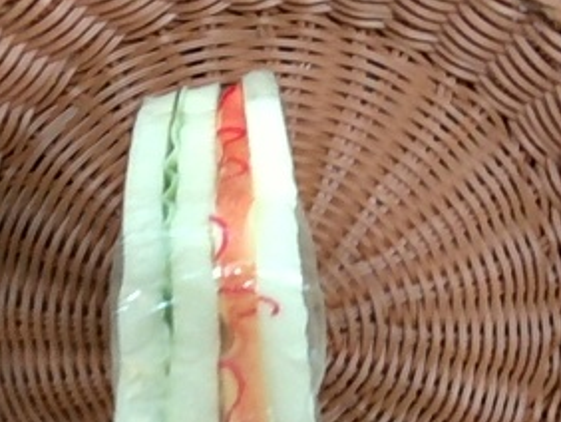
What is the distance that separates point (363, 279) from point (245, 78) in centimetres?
8.3

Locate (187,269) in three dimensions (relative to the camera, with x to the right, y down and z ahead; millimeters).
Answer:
(-25, 16, 205)

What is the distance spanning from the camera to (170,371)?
0.610ft

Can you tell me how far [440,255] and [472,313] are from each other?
0.080ft

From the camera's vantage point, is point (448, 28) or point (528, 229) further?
point (528, 229)

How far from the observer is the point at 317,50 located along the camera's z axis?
272 millimetres

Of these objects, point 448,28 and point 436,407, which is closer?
point 448,28

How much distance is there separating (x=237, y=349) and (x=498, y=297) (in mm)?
126

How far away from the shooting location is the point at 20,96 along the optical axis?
0.260 metres

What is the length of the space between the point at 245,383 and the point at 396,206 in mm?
111

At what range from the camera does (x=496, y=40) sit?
9.92 inches

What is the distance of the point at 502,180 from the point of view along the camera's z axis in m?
0.277

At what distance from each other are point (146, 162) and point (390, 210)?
91 millimetres

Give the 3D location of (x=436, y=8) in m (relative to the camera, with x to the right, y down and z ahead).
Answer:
(0.049, -0.063, 0.251)

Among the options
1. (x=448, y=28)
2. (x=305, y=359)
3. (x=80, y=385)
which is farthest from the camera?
(x=80, y=385)

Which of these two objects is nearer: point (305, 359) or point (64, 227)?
point (305, 359)

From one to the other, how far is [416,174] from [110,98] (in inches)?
4.36

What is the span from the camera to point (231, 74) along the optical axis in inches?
10.66

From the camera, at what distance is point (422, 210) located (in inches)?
10.84

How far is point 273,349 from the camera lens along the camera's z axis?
19.2 centimetres

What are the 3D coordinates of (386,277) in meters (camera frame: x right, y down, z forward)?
(0.038, 0.024, 0.277)

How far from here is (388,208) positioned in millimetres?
275

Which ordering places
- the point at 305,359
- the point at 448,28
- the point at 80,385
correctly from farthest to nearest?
1. the point at 80,385
2. the point at 448,28
3. the point at 305,359
